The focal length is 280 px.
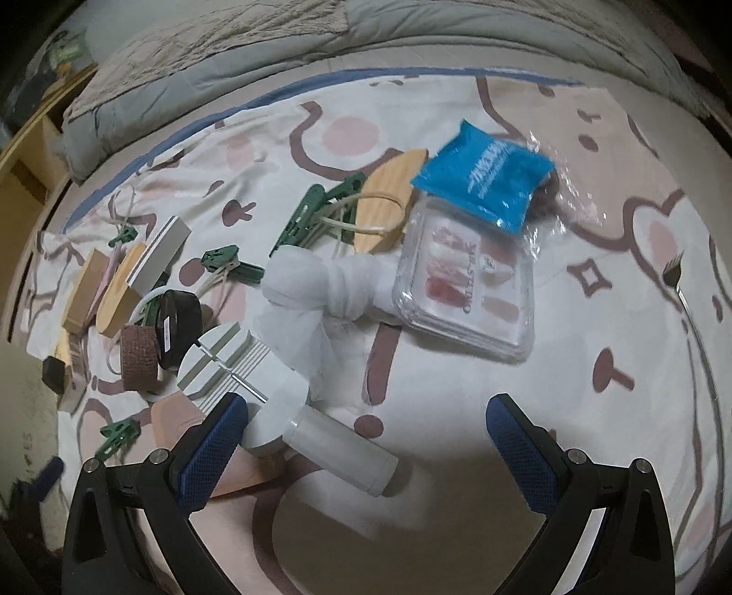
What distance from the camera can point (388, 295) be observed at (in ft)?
0.395

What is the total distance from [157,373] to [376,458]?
0.450ft

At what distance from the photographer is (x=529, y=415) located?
0.111 meters

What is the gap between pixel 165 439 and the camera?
0.118m

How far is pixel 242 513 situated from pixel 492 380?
14.4 cm

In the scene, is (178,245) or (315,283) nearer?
(315,283)

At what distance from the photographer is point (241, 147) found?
0.661 feet

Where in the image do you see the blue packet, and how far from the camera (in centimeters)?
(485, 175), 12.7 centimeters

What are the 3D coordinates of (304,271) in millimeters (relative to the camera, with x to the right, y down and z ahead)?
(-27, -18, 115)

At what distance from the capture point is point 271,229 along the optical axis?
173mm

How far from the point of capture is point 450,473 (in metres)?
0.108

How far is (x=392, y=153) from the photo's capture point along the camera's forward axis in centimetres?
17.9

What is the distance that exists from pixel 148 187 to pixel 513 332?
0.355 metres

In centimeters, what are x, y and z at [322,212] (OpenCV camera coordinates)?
(-2.6, -5.8, 15.2)

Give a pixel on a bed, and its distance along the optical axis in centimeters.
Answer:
(594,283), 12.8 centimeters

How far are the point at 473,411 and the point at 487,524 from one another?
0.187ft

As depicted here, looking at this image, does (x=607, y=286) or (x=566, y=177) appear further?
(x=566, y=177)

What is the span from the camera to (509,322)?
128 millimetres

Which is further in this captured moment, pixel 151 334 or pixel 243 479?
pixel 151 334
